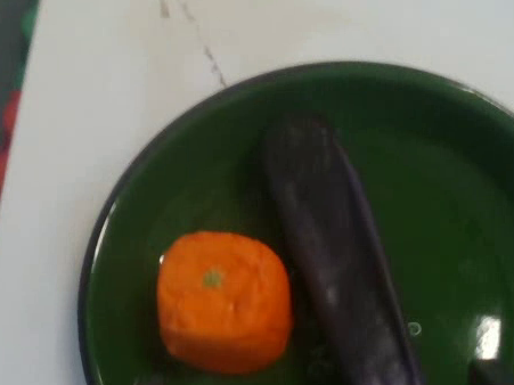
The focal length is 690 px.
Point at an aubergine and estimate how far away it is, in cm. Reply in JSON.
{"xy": [317, 193], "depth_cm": 29.5}
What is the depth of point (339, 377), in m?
0.304
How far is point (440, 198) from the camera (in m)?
0.320
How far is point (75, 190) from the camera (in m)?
0.351
